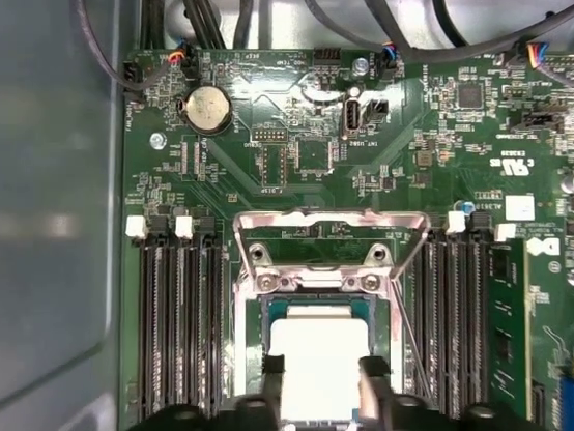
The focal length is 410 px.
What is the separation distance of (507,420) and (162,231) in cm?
13.8

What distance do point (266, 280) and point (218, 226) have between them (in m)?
0.033

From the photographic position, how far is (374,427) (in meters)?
0.114

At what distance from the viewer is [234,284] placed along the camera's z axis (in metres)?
0.187

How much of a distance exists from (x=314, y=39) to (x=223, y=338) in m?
0.152

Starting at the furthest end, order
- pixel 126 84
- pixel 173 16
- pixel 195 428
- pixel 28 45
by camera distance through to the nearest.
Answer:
1. pixel 173 16
2. pixel 126 84
3. pixel 28 45
4. pixel 195 428

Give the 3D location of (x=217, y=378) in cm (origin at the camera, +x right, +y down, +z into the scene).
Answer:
(-3.1, 7.4, 18.5)

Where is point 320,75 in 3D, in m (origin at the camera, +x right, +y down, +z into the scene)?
(0.016, -0.066, 0.192)

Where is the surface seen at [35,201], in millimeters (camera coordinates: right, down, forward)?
(-80, -4, 132)

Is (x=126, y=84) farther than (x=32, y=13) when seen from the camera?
Yes

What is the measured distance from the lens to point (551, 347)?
7.26 inches

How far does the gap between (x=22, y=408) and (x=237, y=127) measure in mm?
132

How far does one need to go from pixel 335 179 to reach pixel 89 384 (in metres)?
0.135

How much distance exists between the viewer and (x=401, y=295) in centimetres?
18.4

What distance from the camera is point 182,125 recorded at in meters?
0.192

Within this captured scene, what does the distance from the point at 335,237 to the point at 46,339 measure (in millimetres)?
118

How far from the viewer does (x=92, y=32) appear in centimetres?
15.7

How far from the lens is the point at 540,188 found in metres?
0.187

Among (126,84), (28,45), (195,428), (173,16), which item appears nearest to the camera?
(195,428)

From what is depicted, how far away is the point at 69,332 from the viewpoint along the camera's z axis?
0.501 feet

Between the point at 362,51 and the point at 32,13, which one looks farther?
the point at 362,51

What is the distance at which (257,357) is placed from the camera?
0.185 meters

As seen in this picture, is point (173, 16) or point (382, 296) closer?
point (382, 296)
